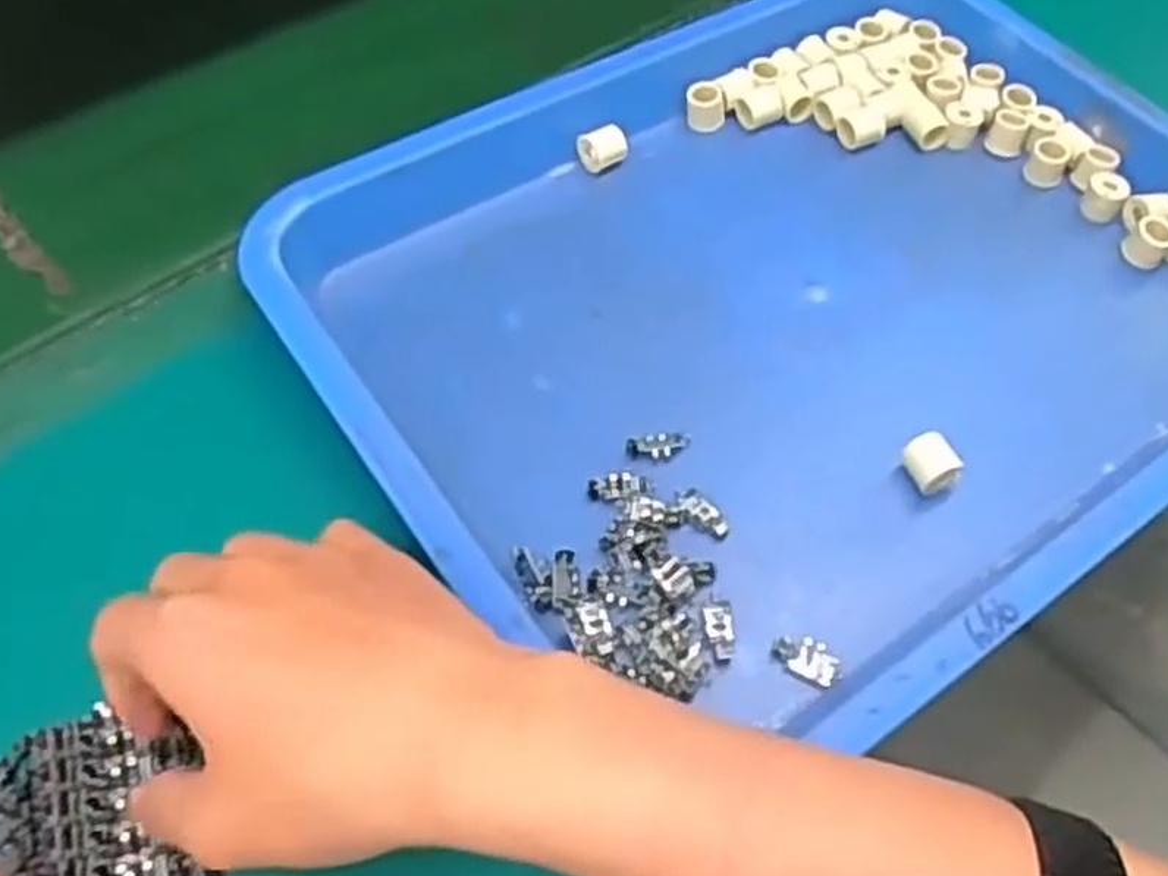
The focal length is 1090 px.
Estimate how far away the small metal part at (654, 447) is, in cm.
45.1
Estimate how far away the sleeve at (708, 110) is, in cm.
59.1
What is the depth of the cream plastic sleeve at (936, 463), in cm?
45.9
